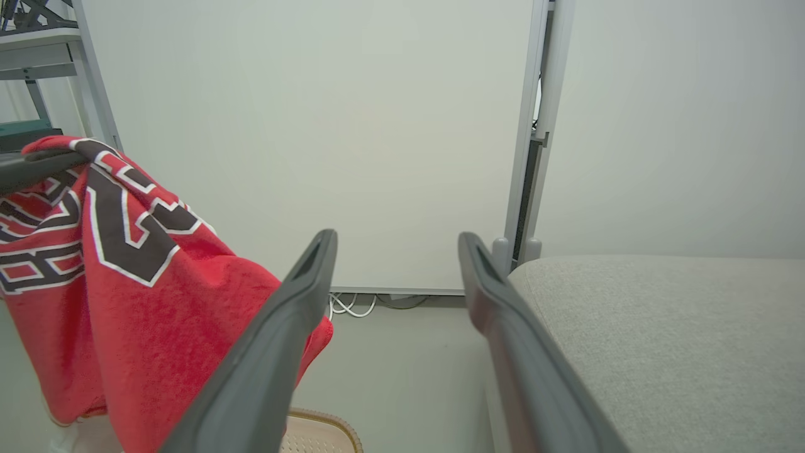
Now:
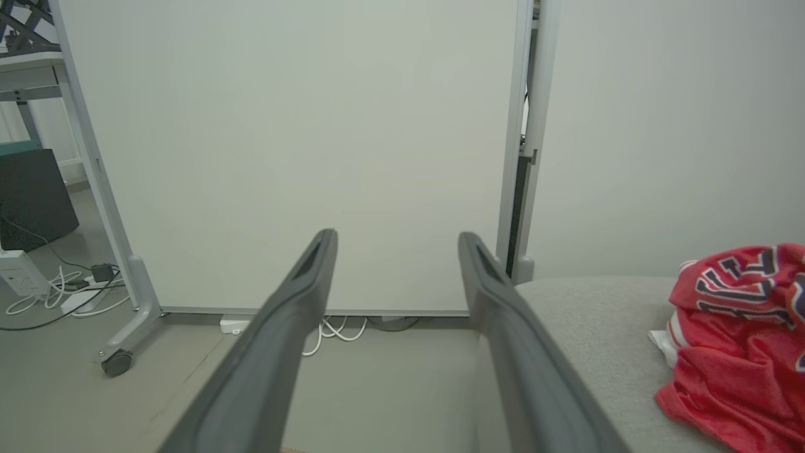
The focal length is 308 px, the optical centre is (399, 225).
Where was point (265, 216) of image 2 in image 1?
[278, 196]
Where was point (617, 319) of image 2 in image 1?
[625, 291]
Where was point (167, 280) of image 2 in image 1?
hidden
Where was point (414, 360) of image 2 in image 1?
[422, 338]
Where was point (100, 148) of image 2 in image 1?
[116, 127]
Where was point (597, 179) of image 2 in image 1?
[606, 163]
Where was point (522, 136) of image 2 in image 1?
[533, 121]
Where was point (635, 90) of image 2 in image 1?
[646, 75]
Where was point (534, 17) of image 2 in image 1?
[549, 0]
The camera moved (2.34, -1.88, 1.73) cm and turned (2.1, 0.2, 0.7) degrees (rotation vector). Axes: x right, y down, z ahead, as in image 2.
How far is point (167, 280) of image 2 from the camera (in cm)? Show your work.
Match in image 1: hidden, so can't triangulate
Depth ≈ 84.2 cm
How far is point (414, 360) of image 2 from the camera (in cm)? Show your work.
Match in image 1: (422, 338)
Lens distortion: small
Without the rotation = (422, 338) rotated by (-2.1, -0.2, -0.7) degrees = (423, 351)
Disparity in x = 423 - 414 = 9 px, too small to triangulate
Depth ≈ 77.3 cm
